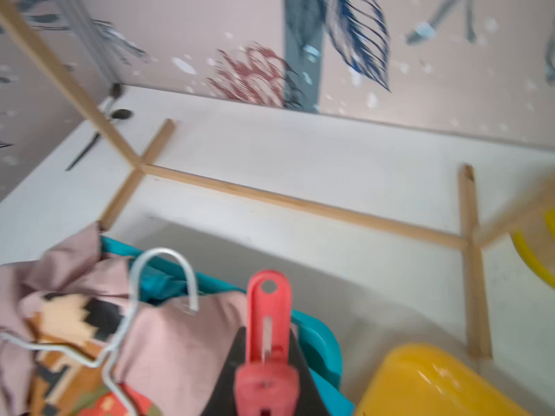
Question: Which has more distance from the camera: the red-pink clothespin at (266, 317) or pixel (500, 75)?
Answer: pixel (500, 75)

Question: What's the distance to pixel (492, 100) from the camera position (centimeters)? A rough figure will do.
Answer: 45 centimeters

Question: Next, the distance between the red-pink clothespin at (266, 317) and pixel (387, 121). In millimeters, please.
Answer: 561 millimeters

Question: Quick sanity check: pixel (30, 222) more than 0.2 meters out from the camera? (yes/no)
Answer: yes

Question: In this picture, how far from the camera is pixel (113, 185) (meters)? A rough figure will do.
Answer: 0.47 meters

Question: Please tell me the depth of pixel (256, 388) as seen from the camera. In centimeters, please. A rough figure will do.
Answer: 6 centimeters

